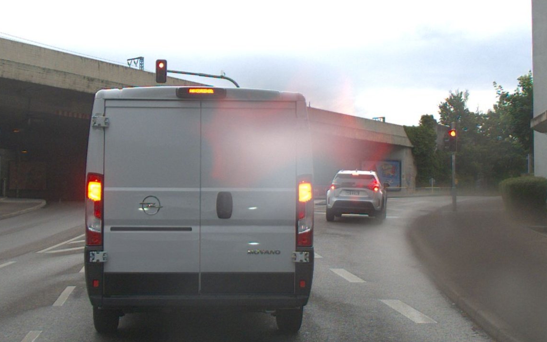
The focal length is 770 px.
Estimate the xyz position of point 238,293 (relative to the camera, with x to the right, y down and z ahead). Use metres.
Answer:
(-0.30, 1.02, 6.72)

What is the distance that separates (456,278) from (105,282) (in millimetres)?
5786

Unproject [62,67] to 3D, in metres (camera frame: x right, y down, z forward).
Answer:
(-10.62, -4.96, 38.02)

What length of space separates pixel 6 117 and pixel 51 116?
326cm

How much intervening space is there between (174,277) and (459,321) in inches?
131

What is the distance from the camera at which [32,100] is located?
3962cm

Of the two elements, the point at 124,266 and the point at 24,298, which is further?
the point at 24,298

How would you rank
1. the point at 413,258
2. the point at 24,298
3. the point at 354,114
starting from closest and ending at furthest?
the point at 24,298 < the point at 413,258 < the point at 354,114

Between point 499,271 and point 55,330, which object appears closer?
point 55,330

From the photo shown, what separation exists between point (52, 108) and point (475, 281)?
34119 mm

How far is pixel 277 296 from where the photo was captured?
21.8ft

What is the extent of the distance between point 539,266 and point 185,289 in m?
7.06

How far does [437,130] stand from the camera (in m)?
78.2

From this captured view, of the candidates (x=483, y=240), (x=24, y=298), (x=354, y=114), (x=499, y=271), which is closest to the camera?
(x=24, y=298)

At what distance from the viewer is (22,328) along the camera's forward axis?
7.47 m

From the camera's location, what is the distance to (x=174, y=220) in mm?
6628

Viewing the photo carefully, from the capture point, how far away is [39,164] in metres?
71.9

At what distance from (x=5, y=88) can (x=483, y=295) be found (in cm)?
3333

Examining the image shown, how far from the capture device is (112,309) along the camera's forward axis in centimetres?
649

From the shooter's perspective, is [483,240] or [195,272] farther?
[483,240]

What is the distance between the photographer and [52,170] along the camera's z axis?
72020 mm

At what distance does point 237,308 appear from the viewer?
6824 millimetres

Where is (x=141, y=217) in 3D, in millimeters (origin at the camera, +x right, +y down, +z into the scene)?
(-1141, 385, 6581)
